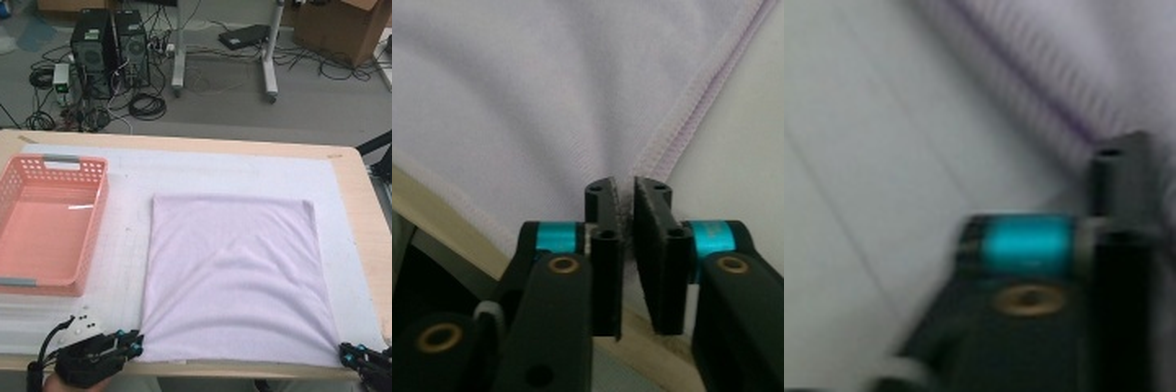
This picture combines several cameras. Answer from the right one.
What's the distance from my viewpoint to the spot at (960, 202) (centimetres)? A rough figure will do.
That's 12 cm.
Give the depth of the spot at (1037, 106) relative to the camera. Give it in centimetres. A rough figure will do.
Approximately 12 cm.
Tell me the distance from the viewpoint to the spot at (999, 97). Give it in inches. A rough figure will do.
Somewhere near 5 in.
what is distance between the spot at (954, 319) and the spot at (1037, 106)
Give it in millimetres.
About 58 mm apart.
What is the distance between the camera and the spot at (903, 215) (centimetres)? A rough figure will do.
Depth: 12 cm.
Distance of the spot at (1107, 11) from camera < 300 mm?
yes
